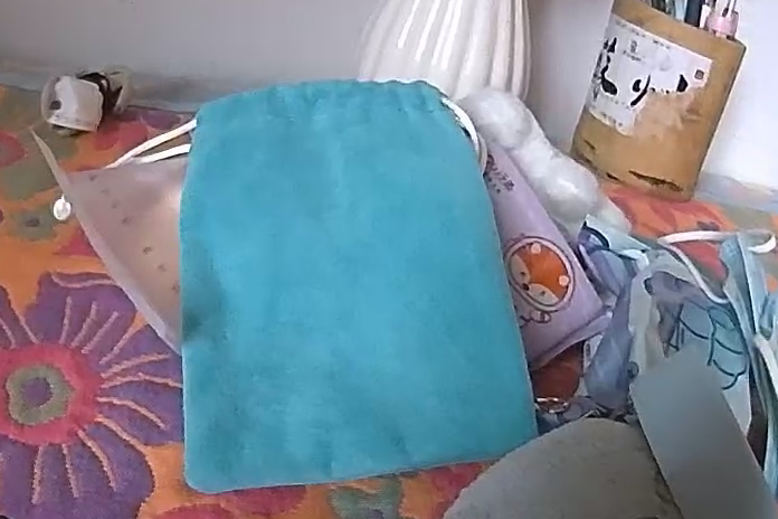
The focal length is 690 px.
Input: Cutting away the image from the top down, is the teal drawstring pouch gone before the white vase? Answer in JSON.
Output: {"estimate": "no"}
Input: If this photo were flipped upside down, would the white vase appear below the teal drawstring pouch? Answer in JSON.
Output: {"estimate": "yes"}
